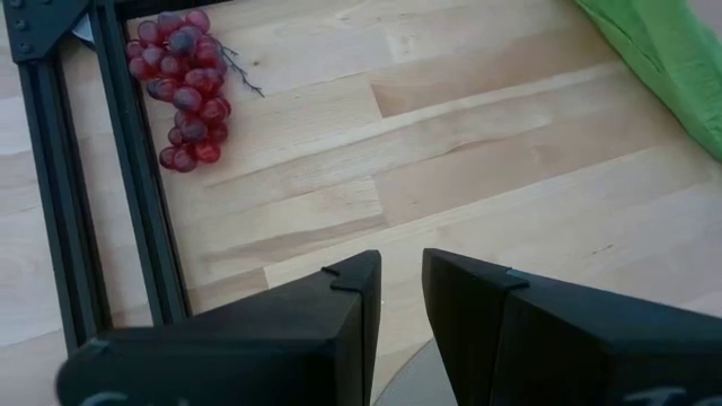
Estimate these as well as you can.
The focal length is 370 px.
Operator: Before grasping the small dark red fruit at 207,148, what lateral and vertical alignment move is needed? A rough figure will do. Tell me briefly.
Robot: Jog 127 millimetres to the left and 4 millimetres up.
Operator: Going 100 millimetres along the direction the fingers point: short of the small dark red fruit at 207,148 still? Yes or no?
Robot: yes
